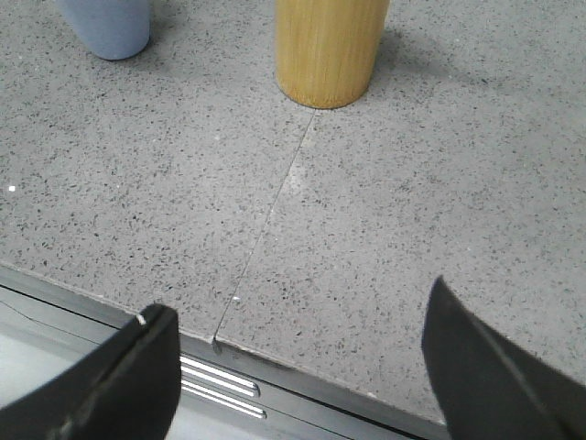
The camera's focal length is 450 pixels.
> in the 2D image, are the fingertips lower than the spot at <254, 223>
Yes.
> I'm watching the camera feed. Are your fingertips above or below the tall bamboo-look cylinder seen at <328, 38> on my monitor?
In the picture, the fingertips are below the tall bamboo-look cylinder seen at <328, 38>.
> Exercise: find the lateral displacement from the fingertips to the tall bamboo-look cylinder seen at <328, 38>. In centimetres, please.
That's 2.1 cm right.
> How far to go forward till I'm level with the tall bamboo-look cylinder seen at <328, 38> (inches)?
About 8.9 in.
